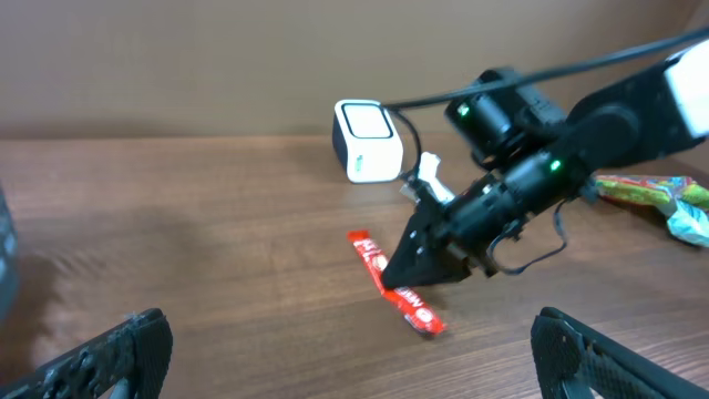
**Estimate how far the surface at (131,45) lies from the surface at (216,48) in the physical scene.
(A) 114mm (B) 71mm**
A

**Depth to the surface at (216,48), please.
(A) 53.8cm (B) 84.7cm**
A

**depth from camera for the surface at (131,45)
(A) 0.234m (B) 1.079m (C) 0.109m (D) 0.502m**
D

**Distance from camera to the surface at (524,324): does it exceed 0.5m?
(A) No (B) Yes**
A

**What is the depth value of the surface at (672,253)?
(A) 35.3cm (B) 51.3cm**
B

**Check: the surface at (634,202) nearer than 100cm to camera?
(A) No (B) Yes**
B

